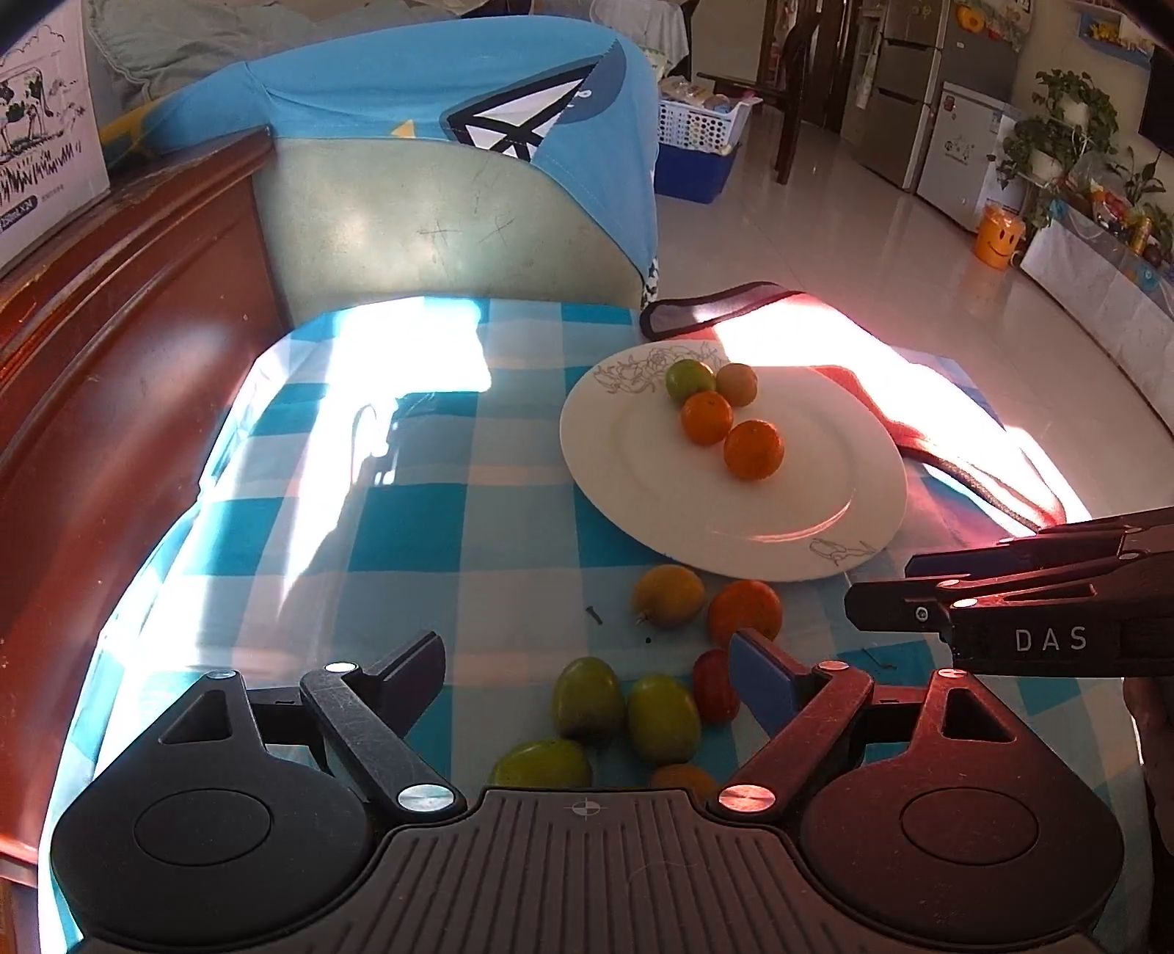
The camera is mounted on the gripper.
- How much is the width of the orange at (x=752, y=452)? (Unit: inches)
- 1.3 in
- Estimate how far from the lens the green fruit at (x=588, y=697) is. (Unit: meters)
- 0.191 m
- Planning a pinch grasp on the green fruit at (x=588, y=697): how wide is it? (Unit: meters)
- 0.026 m
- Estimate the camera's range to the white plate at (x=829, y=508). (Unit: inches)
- 10.9 in
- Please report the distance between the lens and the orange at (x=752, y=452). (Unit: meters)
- 0.280 m
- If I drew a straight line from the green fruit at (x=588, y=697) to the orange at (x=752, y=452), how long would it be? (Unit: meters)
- 0.158 m
